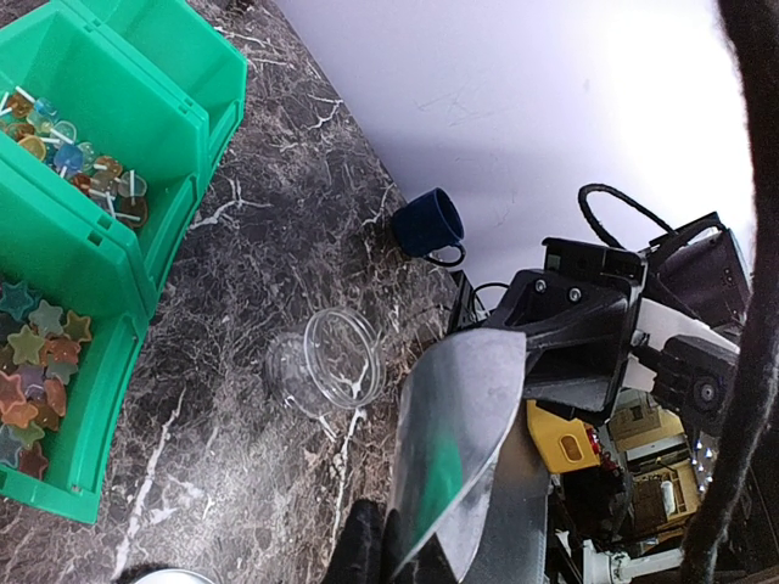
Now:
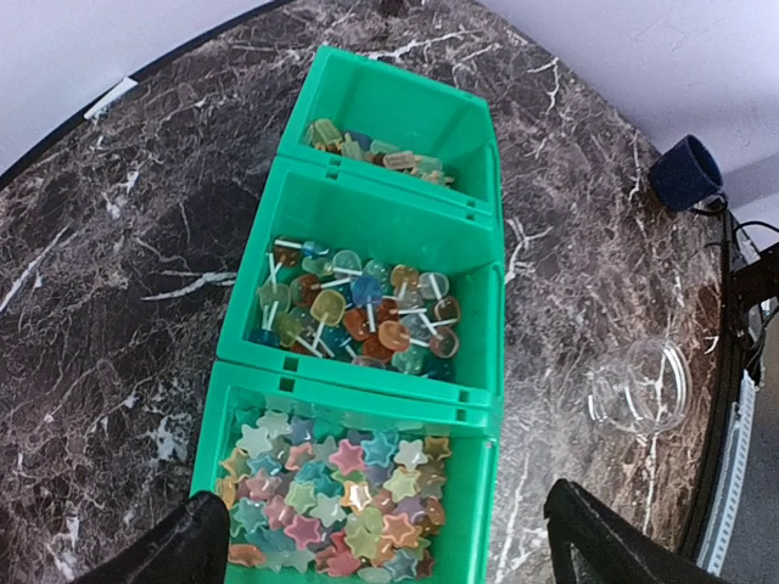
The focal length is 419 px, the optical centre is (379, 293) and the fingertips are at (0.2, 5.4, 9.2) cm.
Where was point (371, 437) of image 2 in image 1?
[14, 282]
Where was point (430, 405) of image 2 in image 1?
[67, 212]
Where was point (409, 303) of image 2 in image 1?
[103, 188]
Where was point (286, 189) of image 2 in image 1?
[48, 33]
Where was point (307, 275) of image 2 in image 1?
[27, 125]
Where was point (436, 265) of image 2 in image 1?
[141, 166]
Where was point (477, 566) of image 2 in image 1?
[90, 468]
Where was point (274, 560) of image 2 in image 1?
out of view
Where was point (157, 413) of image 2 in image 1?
out of view
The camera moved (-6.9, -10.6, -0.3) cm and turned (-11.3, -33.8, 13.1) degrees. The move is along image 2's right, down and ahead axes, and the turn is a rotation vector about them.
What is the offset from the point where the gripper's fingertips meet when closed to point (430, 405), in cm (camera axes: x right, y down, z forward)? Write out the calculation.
In image 1: (67, 212)
Lens distortion: significant, but it mostly cancels in the depth
Without the rotation = (67, 212) rotated by (11.3, 33.8, -13.1) degrees = (335, 184)
Parallax in y = 184 − 405 = -221 px
Pixels from centre = 184 − 293 = -109 px
Depth = (focal length × move down − pixels from centre × move ahead) ÷ parallax = (419 × (-10.6) − (-109) × (-0.3)) ÷ (-221) = (-4441.4 − 32.7) ÷ (-221) = -4474.1 ÷ (-221) = 20.2 cm
Right of the camera ≈ 2.5 cm
Down from the camera ≈ 5.6 cm
From the fingertips = (right, down, depth) − fingertips = (2.5, 5.6, 20.2) − (0.2, 5.4, 9.2) = (2.3, 0.2, 11.0) cm
Between the fingers? no
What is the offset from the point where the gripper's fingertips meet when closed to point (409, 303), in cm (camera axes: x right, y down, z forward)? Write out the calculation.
In image 1: (103, 188)
Lens distortion: significant, but it mostly cancels in the depth
Without the rotation = (103, 188) rotated by (11.3, 33.8, -13.1) degrees = (353, 154)
Parallax in y = 154 − 303 = -149 px
Pixels from centre = 154 − 293 = -139 px
Depth = (focal length × move down − pixels from centre × move ahead) ÷ parallax = (419 × (-10.6) − (-139) × (-0.3)) ÷ (-149) = (-4441.4 − 41.7) ÷ (-149) = -4483.1 ÷ (-149) = 30.1 cm
Right of the camera = (x − centre x) × depth ÷ focal length = (409 − 379) × 30.1 ÷ 419 = 2.2 cm
Down from the camera = (y − centre y) × depth ÷ focal length = (303 − 293) × 30.1 ÷ 419 = 0.7 cm
From the fingertips = (right, down, depth) − fingertips = (2.2, 0.7, 30.1) − (0.2, 5.4, 9.2) = (2.0, -4.7, 20.9) cm
Between the fingers? no
